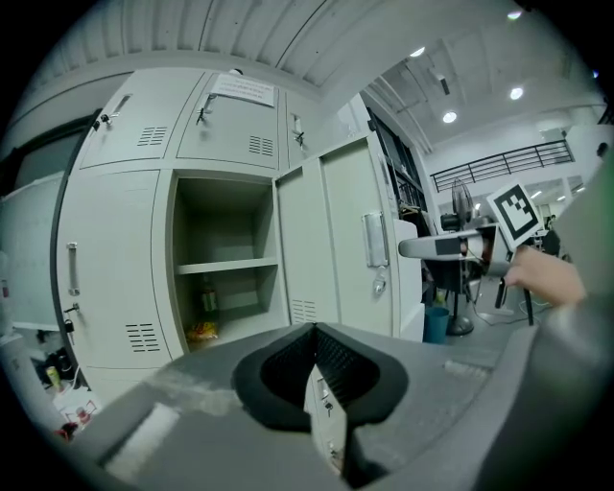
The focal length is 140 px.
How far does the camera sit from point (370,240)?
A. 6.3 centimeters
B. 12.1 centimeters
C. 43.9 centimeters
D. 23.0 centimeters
D
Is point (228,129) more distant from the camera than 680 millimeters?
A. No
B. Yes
A
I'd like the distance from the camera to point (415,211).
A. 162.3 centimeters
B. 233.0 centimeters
A
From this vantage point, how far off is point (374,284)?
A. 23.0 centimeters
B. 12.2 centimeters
A
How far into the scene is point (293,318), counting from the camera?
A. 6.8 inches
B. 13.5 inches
B
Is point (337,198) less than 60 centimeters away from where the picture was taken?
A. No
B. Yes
B
